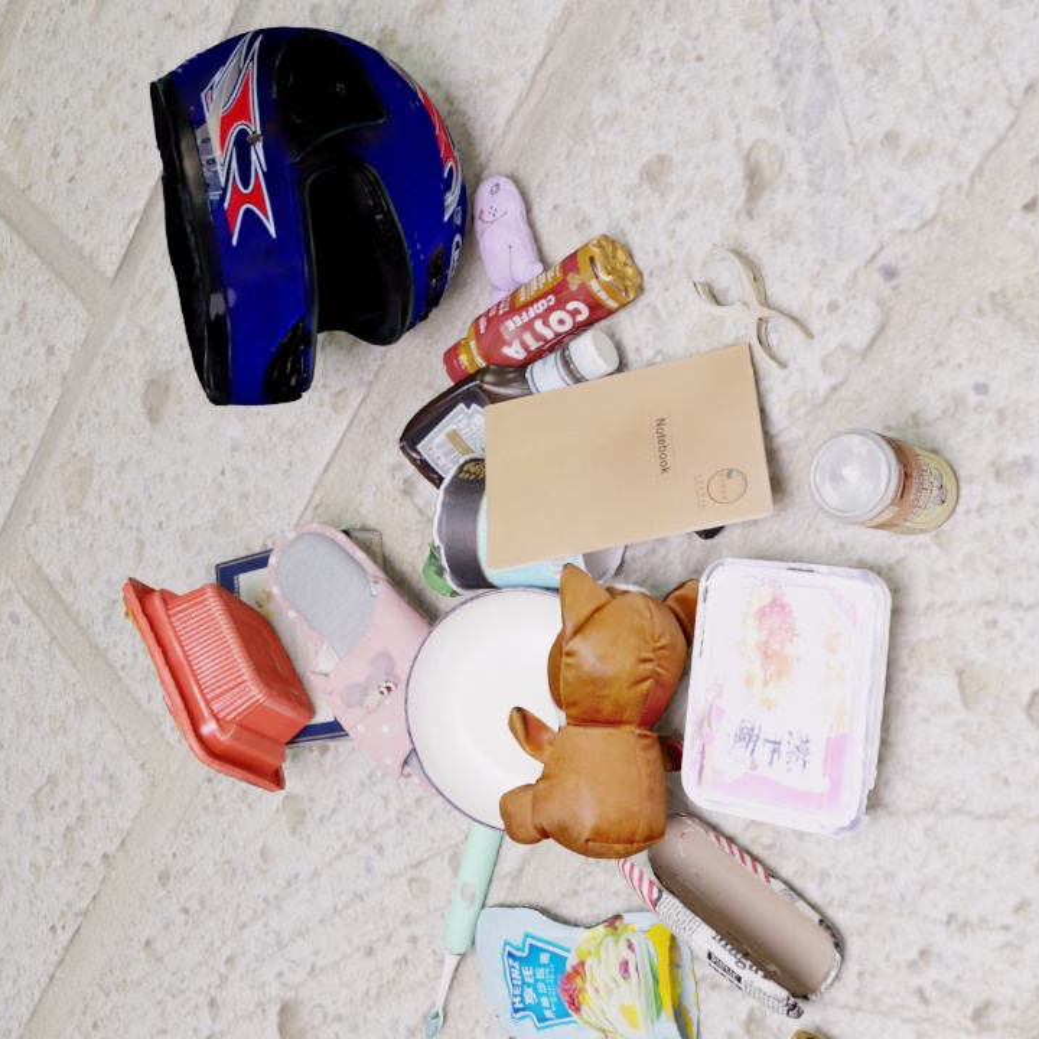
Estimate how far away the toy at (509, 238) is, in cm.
109.2
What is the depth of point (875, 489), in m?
0.806
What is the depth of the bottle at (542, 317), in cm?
105.1
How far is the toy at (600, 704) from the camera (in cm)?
92.5
